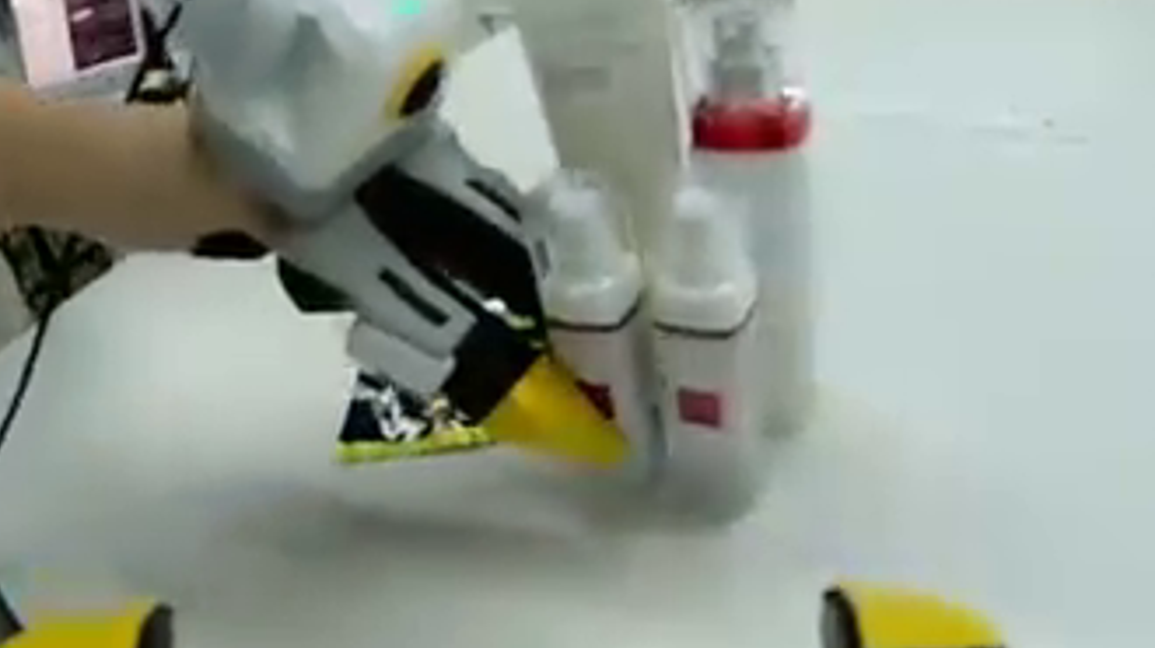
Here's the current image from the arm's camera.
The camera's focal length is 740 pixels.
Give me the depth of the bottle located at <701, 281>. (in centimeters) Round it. It's roughly 20cm from the lens.
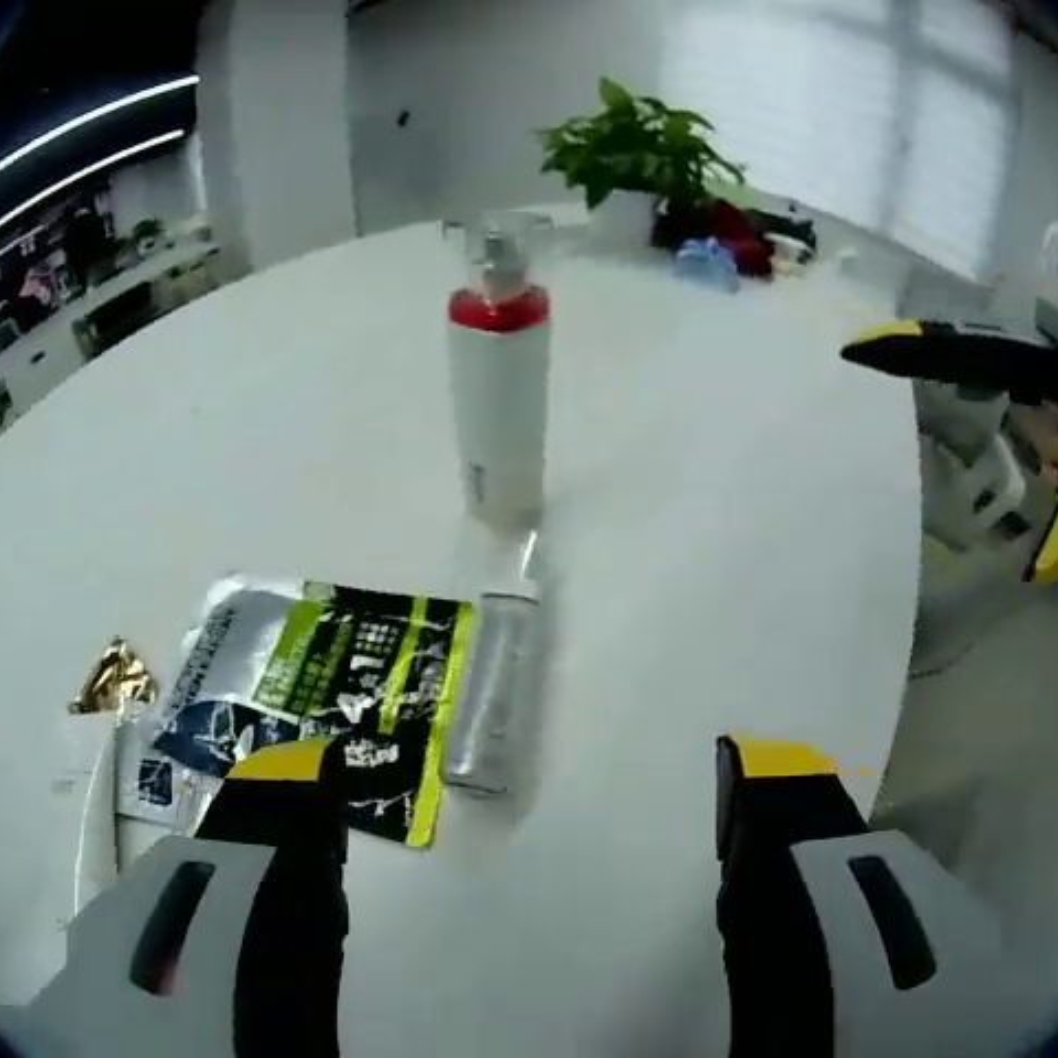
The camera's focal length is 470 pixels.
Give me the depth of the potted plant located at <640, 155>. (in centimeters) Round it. It's roughly 57cm from the lens.
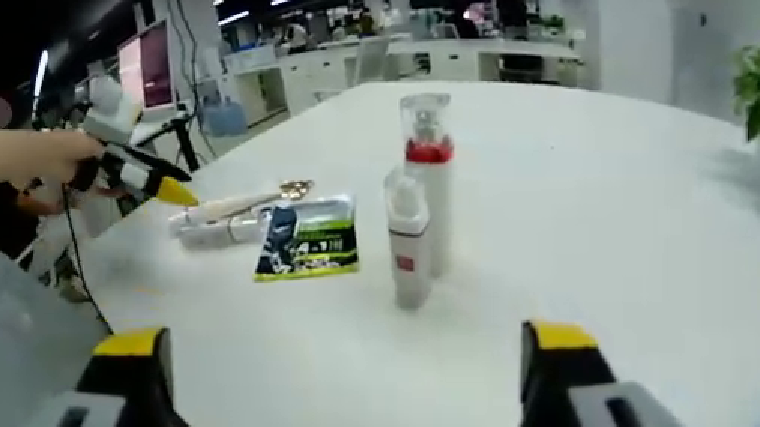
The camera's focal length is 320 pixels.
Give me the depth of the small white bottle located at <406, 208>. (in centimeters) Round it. It's roughly 22cm from the lens.
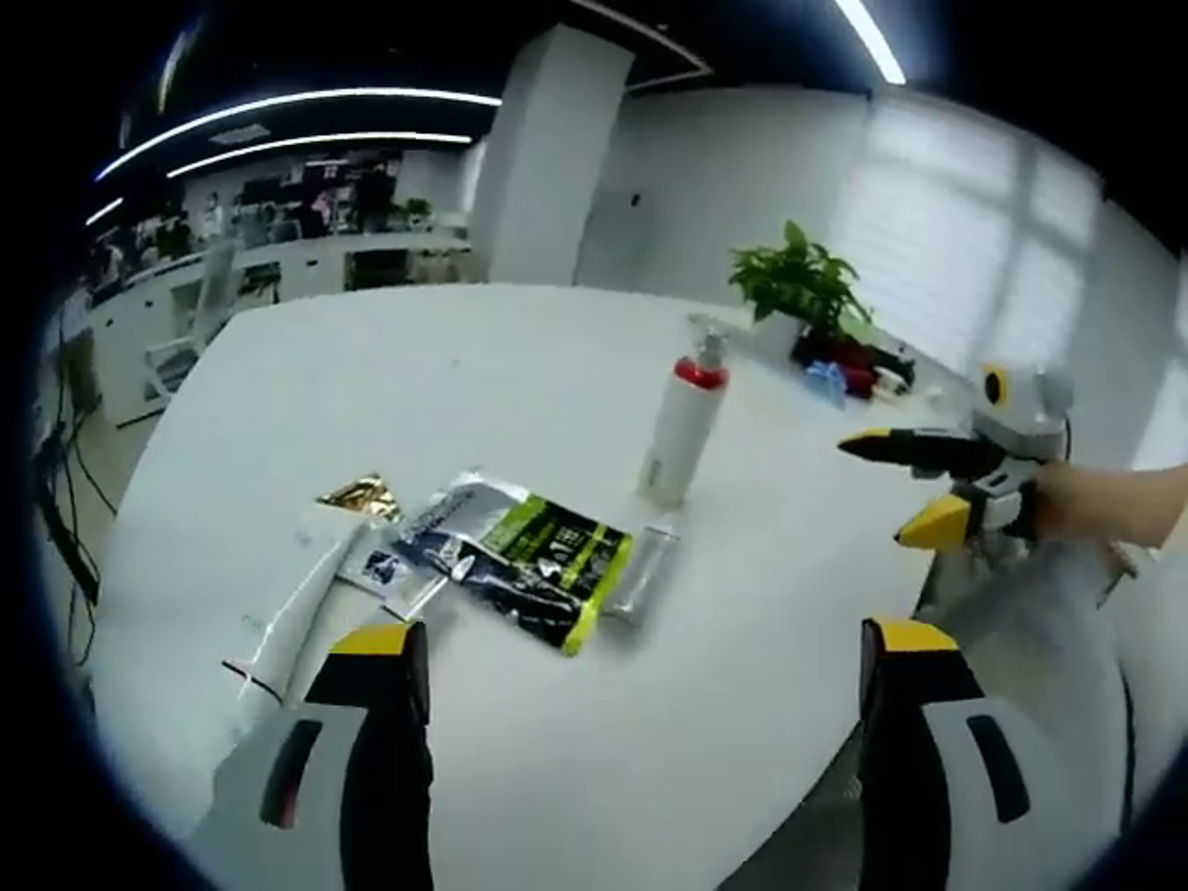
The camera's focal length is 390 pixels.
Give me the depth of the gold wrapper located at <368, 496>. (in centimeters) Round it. It's roughly 26cm from the lens.
